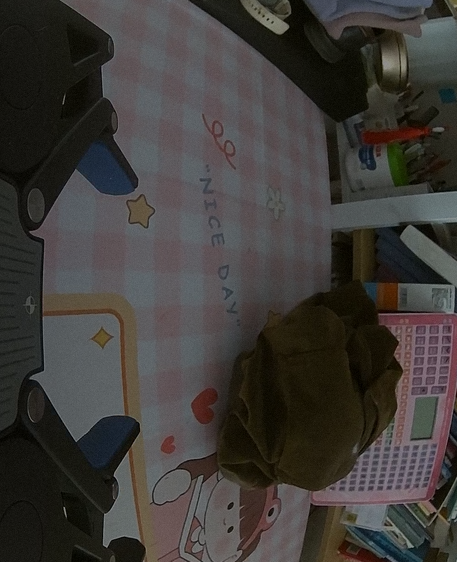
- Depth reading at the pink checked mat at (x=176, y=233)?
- 278 mm
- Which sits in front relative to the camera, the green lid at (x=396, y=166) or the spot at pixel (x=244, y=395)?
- The spot at pixel (x=244, y=395)
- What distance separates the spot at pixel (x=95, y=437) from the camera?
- 108 mm
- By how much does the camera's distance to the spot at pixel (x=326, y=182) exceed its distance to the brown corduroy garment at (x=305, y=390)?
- 247 mm
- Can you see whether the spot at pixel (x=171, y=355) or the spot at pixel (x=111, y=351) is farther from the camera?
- The spot at pixel (x=171, y=355)
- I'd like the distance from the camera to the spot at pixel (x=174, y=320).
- 274 mm
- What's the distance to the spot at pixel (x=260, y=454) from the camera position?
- 262 mm
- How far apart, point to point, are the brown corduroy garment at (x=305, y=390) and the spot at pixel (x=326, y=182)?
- 360 mm
